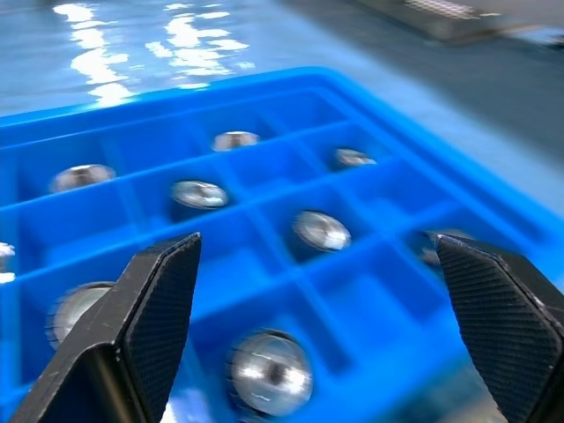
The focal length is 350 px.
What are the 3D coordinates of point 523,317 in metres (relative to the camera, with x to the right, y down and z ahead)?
(0.049, 0.020, 0.067)

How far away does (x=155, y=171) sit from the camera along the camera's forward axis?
199 millimetres

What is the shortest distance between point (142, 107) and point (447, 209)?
0.197 meters

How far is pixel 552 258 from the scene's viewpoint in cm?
15.2

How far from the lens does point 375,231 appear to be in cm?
18.4

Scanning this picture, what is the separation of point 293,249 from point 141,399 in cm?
13.1

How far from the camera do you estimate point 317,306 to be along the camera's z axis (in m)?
0.147

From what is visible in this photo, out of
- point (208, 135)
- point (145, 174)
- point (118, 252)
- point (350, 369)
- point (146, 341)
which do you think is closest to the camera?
point (146, 341)

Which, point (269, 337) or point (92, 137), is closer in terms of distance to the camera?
point (269, 337)

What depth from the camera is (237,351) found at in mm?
138

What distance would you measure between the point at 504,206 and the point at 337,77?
162 millimetres

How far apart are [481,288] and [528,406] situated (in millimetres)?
25

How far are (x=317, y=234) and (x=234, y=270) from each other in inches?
1.91

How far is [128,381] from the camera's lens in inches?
2.37

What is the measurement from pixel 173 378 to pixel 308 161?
17.4cm

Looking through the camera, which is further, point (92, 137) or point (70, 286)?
point (92, 137)

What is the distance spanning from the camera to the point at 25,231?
0.177 m

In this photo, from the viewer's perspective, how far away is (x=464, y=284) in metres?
0.089

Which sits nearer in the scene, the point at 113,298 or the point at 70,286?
the point at 113,298

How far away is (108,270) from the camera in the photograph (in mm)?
160

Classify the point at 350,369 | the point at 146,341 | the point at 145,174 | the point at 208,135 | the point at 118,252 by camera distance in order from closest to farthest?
the point at 146,341, the point at 350,369, the point at 118,252, the point at 145,174, the point at 208,135

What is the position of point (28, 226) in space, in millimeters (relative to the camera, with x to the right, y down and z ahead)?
(-127, 6, 177)

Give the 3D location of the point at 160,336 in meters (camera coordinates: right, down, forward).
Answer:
(-0.023, 0.025, 0.071)
